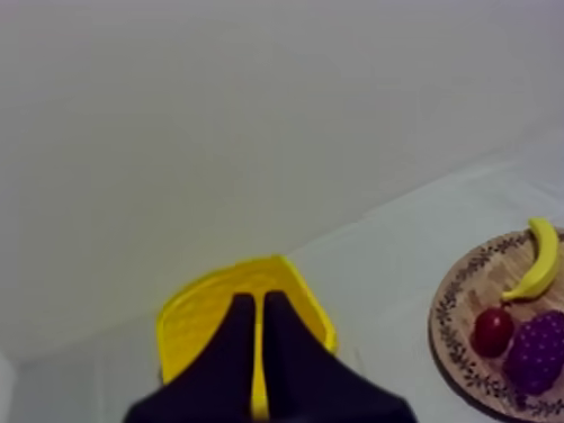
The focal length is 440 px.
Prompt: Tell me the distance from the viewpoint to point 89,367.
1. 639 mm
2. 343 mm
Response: 1

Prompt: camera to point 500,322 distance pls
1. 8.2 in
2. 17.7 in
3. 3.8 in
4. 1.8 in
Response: 2

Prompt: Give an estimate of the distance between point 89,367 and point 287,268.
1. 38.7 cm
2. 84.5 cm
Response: 1

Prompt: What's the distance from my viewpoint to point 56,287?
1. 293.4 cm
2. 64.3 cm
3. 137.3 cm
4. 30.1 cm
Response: 2

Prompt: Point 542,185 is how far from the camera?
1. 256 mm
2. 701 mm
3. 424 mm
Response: 2

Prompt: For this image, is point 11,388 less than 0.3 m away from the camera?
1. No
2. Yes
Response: 1

